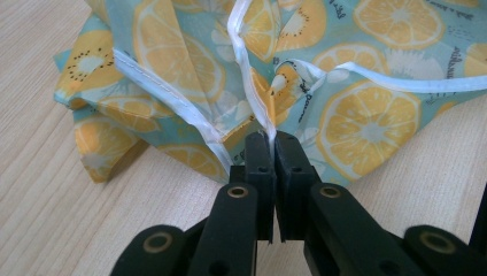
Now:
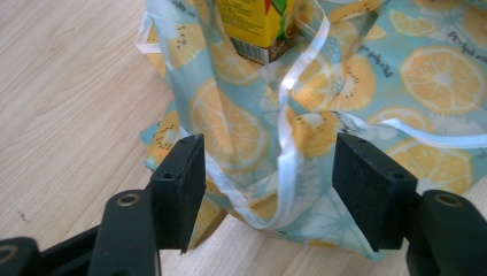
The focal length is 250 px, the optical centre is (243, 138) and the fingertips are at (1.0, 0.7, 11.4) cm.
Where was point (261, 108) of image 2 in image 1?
[213, 40]
